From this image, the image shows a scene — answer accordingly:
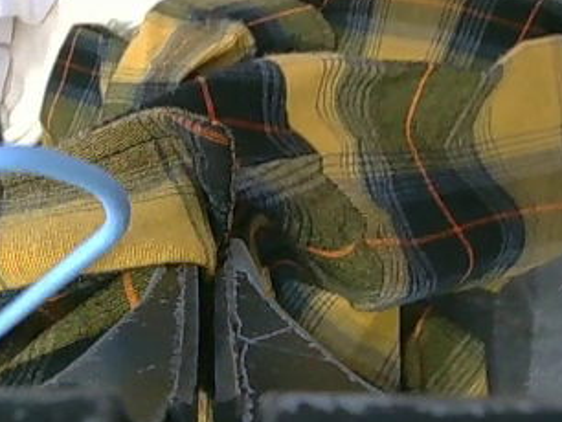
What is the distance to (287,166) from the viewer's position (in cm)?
27.7

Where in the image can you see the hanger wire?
(0, 166)

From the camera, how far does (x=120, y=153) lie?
14.9 cm

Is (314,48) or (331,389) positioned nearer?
(331,389)

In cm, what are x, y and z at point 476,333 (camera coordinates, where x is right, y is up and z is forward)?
(10.7, -6.7, 40.7)

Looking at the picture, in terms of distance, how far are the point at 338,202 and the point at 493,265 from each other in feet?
0.267

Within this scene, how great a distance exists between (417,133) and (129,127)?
0.192 metres

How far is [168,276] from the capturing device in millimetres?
118

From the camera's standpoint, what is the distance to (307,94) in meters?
0.296

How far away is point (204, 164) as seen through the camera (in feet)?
0.474

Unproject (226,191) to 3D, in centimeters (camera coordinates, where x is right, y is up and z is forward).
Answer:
(-1.1, 0.4, 14.2)

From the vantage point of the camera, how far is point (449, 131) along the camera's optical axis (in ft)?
1.078

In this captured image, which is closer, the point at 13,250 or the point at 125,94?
the point at 13,250

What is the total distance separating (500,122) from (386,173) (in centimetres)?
7.1

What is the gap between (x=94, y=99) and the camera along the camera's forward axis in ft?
1.670

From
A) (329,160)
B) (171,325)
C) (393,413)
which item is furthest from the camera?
(329,160)

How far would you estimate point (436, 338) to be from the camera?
39.0 cm

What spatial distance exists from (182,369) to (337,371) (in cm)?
1.8
